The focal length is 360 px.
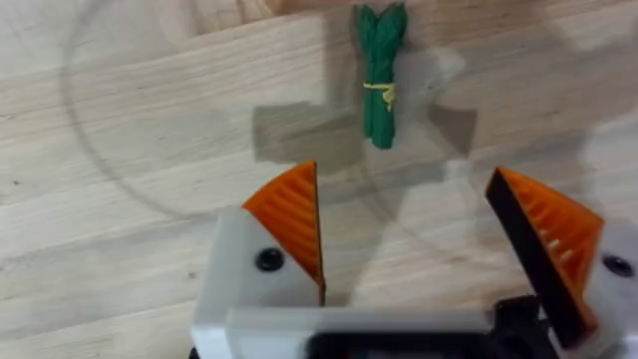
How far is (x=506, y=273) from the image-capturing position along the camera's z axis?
1.089ft

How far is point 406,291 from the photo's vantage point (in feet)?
1.084

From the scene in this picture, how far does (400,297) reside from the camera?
1.090 ft

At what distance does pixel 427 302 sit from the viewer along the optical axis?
1.102 feet

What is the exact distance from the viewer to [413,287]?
1.080ft

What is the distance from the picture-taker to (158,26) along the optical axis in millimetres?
246

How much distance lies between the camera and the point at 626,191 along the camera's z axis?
317 millimetres

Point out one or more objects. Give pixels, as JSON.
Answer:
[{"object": "pale wooden table", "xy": [121, 150]}, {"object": "vegetable", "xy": [381, 70]}]
